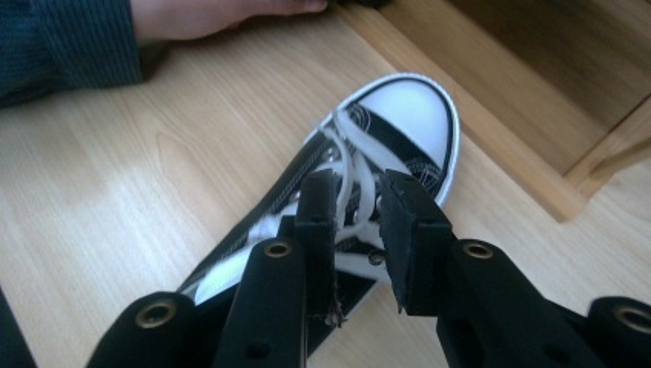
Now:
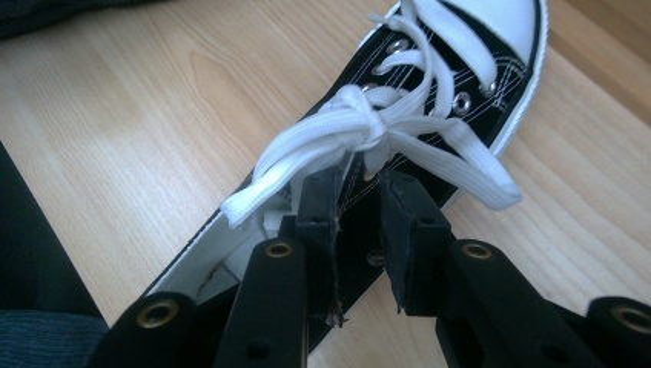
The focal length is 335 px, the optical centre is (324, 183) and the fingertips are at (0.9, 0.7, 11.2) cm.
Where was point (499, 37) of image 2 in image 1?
[419, 147]
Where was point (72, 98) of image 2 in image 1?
[41, 171]
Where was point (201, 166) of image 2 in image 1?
[160, 242]
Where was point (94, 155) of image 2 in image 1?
[56, 227]
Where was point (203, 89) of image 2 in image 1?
[166, 168]
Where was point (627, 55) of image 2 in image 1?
[529, 154]
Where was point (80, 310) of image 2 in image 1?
out of view
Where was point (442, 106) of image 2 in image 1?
[365, 209]
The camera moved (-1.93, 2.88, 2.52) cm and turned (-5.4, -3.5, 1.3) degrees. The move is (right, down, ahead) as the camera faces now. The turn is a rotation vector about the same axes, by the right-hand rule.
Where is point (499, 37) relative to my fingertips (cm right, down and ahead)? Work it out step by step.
Same point in image 1: (419, 147)
Lens distortion: small
Without the rotation = (419, 147) rotated by (5.4, 3.5, -1.3) degrees = (442, 111)
Shift in y = 111 − 37 = 74 px
Pixels from centre = 111 − 183 = -72 px
Depth = (focal length × move down − pixels from centre × move ahead) / shift = (335 × 2.88 − (-72) × 2.52) / 74 = (964.8 − (-181.44)) / 74 = 1146.24 / 74 = 15.5 cm
Right of the camera = (x − centre x) × depth / focal length = (499 − 324) × 15.5 / 335 = 8.1 cm
Down from the camera = (y − centre y) × depth / focal length = (37 − 183) × 15.5 / 335 = -6.8 cm
From the fingertips = (right, down, depth) − fingertips = (8.1, -6.8, 15.5) − (0.9, 0.7, 11.2) = (7.2, -7.5, 4.3) cm
If I closed now, would that point be between the fingertips? no
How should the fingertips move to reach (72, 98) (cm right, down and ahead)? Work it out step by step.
Same point in image 1: (41, 171)
Lens distortion: small
Without the rotation = (41, 171) rotated by (5.4, 3.5, -1.3) degrees = (72, 146)
Shift in y = 146 − 98 = 48 px
Pixels from centre = 146 − 183 = -37 px
Depth = (focal length × move down − pixels from centre × move ahead) / shift = (335 × 2.88 − (-37) × 2.52) / 48 = (964.8 − (-93.24)) / 48 = 1058.04 / 48 = 22.0 cm
Right of the camera ≈ -16.7 cm
Down from the camera ≈ -5.7 cm
From the fingertips = (right, down, depth) − fingertips = (-16.7, -5.7, 22.0) − (0.9, 0.7, 11.2) = (-17.6, -6.4, 10.8) cm
If I closed now, would that point be between the fingertips? no
